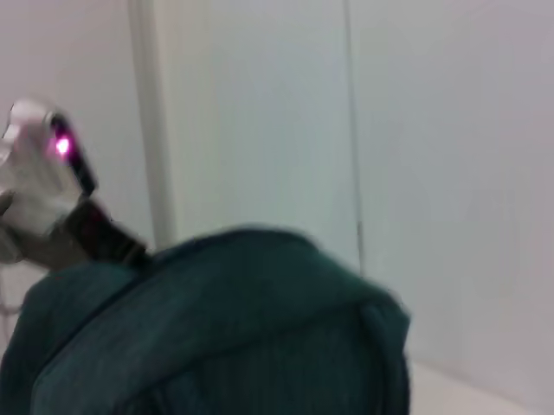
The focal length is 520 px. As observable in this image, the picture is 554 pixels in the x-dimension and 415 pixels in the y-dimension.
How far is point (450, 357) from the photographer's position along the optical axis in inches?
21.63

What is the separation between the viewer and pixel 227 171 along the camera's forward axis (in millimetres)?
947

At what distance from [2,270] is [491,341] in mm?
1233

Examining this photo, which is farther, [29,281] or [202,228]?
[29,281]

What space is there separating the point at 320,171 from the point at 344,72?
5.21 inches

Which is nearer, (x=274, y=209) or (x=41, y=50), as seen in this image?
(x=274, y=209)

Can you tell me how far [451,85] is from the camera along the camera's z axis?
0.488 meters

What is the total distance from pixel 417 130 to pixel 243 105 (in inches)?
15.19

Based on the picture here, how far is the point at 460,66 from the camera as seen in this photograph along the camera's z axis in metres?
0.477

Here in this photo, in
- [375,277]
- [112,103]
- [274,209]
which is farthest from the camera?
[112,103]

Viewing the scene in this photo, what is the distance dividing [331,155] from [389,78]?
137 mm

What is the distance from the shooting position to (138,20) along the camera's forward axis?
1305 mm

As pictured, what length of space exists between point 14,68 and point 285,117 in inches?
33.60

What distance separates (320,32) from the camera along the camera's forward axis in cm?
64.2

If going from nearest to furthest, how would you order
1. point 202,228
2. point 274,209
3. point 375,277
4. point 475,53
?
point 475,53 → point 375,277 → point 274,209 → point 202,228

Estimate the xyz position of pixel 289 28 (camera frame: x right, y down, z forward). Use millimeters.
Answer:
(9, -241, 700)

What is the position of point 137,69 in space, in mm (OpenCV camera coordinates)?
(-366, -353, 1326)

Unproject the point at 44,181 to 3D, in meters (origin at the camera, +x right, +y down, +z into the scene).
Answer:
(-0.197, -0.024, 0.438)

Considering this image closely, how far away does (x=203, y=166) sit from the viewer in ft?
3.459

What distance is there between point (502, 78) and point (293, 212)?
372 millimetres

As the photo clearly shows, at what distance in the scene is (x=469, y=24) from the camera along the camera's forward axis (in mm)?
462

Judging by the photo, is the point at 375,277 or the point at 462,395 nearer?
the point at 462,395

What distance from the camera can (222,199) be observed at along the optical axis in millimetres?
988
